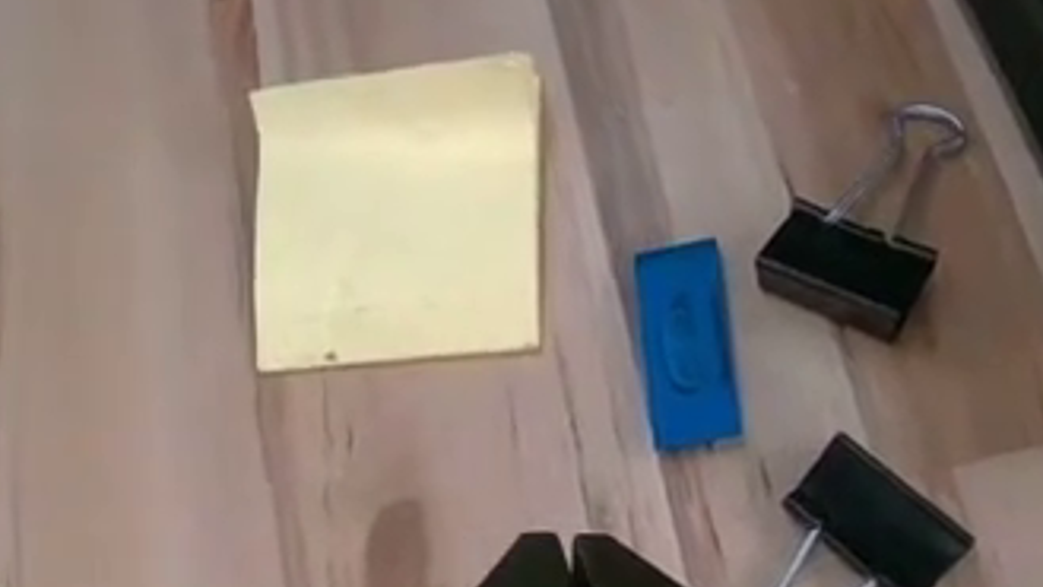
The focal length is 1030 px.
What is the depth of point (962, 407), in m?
0.211
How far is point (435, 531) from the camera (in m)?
0.241
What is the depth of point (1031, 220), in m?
0.217
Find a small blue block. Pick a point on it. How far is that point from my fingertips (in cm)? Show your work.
Where the fingertips would meet: at (578, 573), depth ~ 10.9 cm
Small blue block: at (676, 271), depth ~ 23.5 cm
Ahead = object depth - fingertip depth = 23.5 - 10.9 = 12.6 cm
Right of the fingertips ~ 3.5 cm
Down from the fingertips ~ -4.7 cm
Total distance = sqrt(ahead**2 + right**2 + down**2) = sqrt(12.6**2 + 3.5**2 + (-4.7)**2) = 13.9 cm
